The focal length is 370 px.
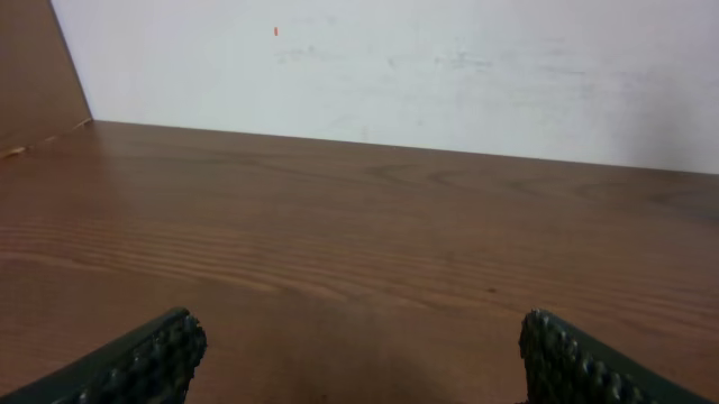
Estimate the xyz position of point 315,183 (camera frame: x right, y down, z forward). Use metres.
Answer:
(-0.063, -0.025, 0.486)

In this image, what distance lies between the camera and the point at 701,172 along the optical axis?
592 mm

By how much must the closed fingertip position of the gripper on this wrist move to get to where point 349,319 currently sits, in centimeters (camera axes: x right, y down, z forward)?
(-0.9, 6.2, 20.3)

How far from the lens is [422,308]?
0.31 meters

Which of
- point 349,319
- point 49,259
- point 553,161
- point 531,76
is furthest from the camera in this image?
point 553,161

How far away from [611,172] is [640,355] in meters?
0.59

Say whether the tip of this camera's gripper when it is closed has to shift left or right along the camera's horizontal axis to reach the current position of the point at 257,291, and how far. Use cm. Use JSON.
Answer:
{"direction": "left", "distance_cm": 9.1}

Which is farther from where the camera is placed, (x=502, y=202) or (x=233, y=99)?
(x=233, y=99)

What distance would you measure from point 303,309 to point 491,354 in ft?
0.50

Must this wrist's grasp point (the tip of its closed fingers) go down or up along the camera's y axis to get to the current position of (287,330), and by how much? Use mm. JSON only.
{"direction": "down", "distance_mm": 67}

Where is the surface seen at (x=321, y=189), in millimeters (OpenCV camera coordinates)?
(-52, -17, 475)

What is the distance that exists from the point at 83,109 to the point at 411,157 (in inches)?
21.94

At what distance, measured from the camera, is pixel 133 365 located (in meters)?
0.07

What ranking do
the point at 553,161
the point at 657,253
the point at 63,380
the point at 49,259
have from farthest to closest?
the point at 553,161, the point at 657,253, the point at 49,259, the point at 63,380

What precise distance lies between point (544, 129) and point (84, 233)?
0.63 metres

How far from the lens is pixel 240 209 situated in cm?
42.6

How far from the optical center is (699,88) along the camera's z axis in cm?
52.6

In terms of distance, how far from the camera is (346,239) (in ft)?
1.27

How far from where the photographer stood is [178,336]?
0.09m

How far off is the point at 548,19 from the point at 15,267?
0.68 m

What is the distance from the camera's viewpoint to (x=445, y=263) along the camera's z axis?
362mm

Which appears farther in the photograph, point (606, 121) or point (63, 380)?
point (606, 121)

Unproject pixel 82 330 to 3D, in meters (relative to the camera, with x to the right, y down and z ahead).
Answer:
(-0.215, 0.099, 0.277)

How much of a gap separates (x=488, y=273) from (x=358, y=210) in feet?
0.53

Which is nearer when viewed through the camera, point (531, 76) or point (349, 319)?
point (349, 319)

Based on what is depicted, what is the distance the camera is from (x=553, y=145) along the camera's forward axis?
1.933 ft

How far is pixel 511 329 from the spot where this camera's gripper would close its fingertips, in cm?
24.5
